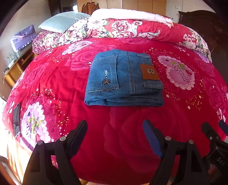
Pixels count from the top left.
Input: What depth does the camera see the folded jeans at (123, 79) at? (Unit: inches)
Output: About 8.9 in.
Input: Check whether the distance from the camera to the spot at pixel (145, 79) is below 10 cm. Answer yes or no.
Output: no
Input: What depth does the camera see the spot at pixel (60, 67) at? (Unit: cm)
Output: Depth: 36.8 cm.
